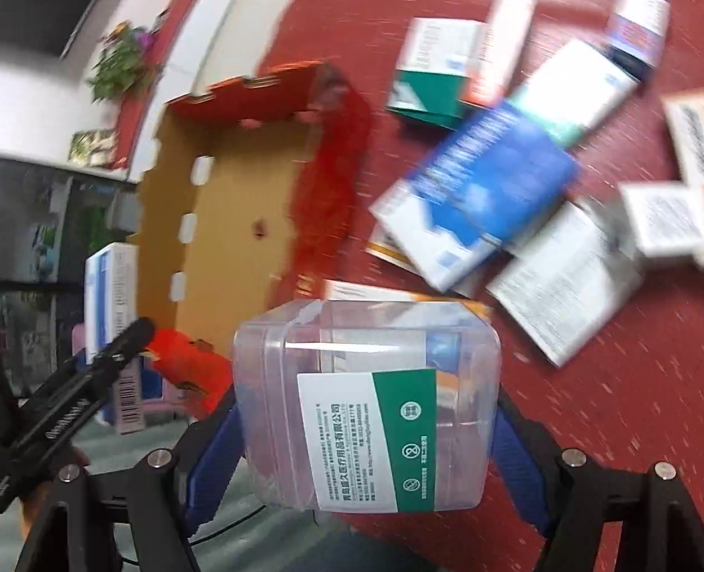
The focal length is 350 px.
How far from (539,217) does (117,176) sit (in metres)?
1.605

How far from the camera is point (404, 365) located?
0.274ft

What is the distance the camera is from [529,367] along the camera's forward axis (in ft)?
0.741

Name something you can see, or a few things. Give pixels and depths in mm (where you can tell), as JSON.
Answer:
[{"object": "clear plastic container", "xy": [368, 411]}, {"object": "scattered medicine boxes", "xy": [487, 195], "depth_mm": 207}]

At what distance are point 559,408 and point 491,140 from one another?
0.198 m

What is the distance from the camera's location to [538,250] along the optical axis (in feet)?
0.701

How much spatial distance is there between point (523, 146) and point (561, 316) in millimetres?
117

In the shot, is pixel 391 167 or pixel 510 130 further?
pixel 391 167

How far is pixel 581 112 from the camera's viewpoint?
197 mm

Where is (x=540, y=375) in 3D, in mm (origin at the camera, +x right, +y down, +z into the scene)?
(138, 65, 221)

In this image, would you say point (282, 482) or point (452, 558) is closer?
point (282, 482)

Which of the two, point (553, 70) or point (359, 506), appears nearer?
point (359, 506)

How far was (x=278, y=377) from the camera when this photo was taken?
3.48 inches

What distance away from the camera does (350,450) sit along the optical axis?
0.086 m

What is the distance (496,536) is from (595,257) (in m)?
0.238

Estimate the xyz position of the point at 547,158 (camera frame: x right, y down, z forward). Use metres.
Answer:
(0.125, -0.083, 0.187)

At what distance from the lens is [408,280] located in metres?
0.274

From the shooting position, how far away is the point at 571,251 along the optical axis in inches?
7.95
